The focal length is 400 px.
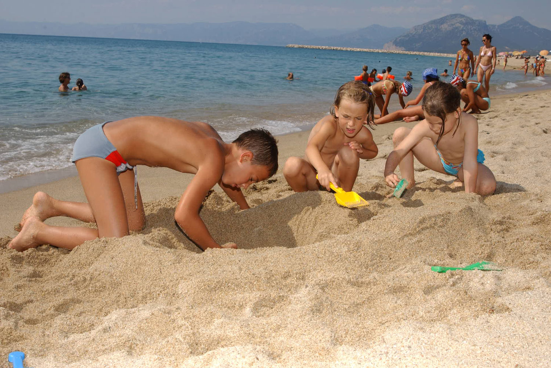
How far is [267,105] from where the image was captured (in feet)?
30.9

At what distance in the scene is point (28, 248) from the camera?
2.47m

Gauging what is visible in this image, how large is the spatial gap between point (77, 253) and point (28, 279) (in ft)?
0.87

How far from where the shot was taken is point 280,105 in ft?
31.1

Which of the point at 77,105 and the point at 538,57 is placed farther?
the point at 538,57

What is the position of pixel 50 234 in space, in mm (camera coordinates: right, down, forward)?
(-1364, 306, 2445)

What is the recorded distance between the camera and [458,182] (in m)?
3.58

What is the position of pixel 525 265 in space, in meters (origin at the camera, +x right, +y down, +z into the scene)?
(1.30, 0.42, 2.10)

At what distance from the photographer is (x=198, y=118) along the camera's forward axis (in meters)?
7.52

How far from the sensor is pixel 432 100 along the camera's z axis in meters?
3.04

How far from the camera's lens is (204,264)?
2.02m

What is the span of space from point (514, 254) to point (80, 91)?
10.3 metres

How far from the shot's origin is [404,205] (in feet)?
9.85

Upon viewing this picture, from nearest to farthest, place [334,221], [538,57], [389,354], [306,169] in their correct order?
[389,354]
[334,221]
[306,169]
[538,57]

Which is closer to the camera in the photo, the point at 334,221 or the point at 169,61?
the point at 334,221

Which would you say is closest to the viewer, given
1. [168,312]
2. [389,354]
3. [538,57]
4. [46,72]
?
[389,354]

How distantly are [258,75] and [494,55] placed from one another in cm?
927

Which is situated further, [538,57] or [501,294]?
[538,57]

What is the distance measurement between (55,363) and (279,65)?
24362 mm

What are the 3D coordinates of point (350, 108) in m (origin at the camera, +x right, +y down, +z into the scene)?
(0.55, -0.56, 2.99)

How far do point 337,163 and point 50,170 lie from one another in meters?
3.02

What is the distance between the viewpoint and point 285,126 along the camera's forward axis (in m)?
7.20

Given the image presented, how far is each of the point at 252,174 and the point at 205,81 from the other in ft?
37.4
